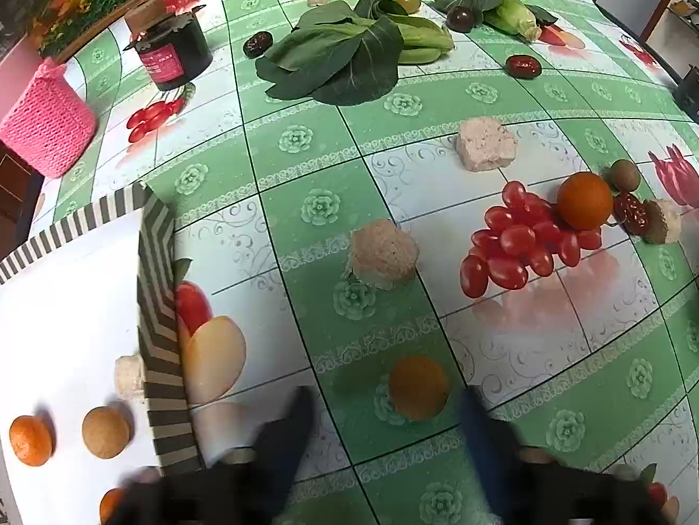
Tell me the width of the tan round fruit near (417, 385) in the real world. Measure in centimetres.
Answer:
2.3 cm wide.
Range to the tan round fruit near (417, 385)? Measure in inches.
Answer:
4.6 in, roughly.
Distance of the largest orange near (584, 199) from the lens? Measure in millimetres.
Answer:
Its depth is about 129 mm.
